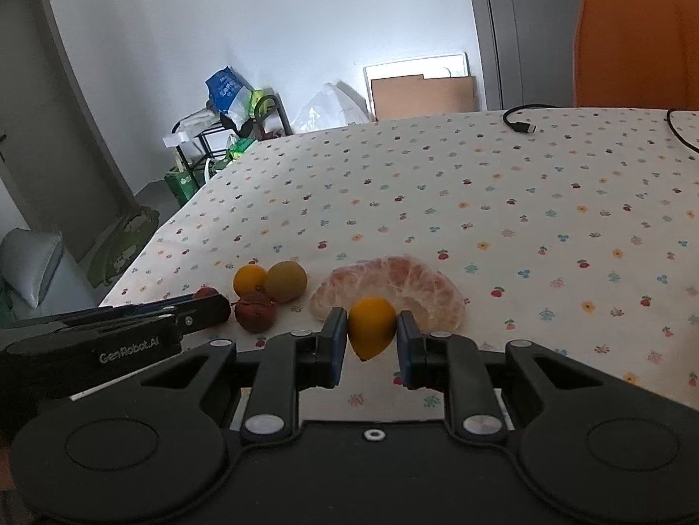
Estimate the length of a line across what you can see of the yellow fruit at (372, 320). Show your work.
Actual size ≈ 2.3 cm
Edges: (372, 296), (372, 358)
Size in pixels = 358 - 296 = 62 px
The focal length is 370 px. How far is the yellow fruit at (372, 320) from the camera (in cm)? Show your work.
Distance = focal length × actual size / size in pixels = 370 × 2.3 / 62 = 13.7 cm
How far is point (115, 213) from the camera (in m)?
2.24
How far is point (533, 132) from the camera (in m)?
0.34
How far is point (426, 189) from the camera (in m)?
0.30
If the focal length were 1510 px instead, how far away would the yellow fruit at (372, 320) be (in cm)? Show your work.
Distance = focal length × actual size / size in pixels = 1510 × 2.3 / 62 = 56.0 cm
